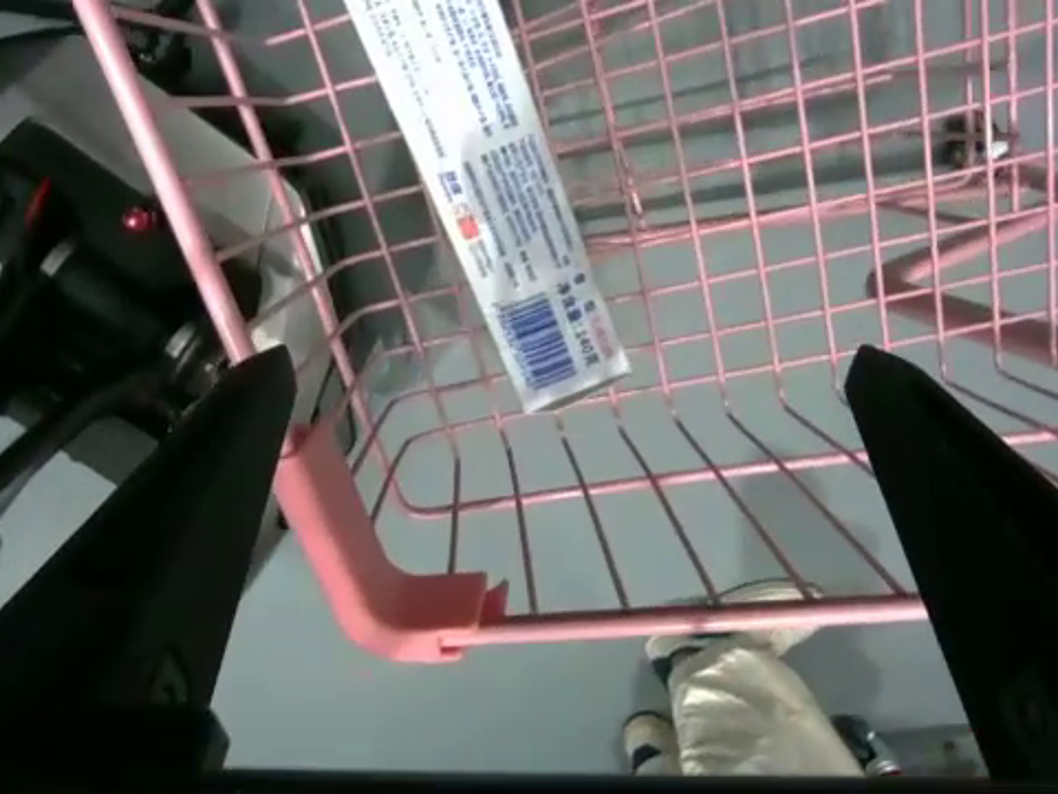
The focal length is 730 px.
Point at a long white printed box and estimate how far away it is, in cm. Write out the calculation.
Location: (479, 177)
Edge pixels: (437, 209), (554, 159)
Span in the image = √((554 − 437)² + (209 − 159)²) = 127 px
Real span ≈ 4.1 cm
Depth = focal length × real span / span in the image = 730 × 4.1 / 127 = 23.6 cm
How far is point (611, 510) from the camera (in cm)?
103.7
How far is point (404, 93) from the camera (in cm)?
22.5
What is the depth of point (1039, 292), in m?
0.869
